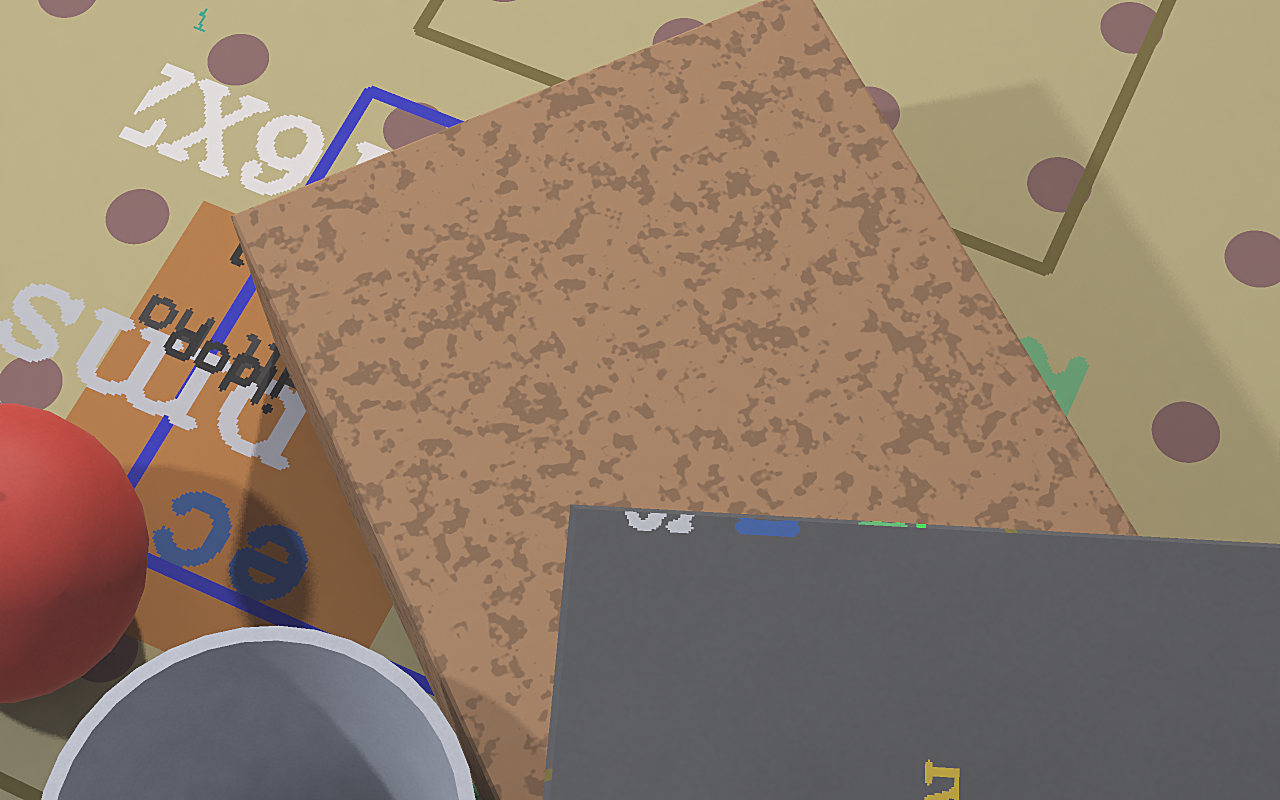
Along the viewing direction, how far away is the spot at (x=1019, y=291) in inches? A rough figure will do. Format: JSON
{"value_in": 23}
does the spot at (x=846, y=276) sit closer to the lens than the spot at (x=529, y=62) does
Format: JSON
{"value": true}
Need the farther of the spot at (x=1174, y=29) and the spot at (x=535, y=581) from the camera. Format: JSON
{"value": "spot at (x=1174, y=29)"}
Quick one: the spot at (x=789, y=764) or the spot at (x=650, y=325), which is farther out from the camera? Format: JSON
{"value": "spot at (x=650, y=325)"}
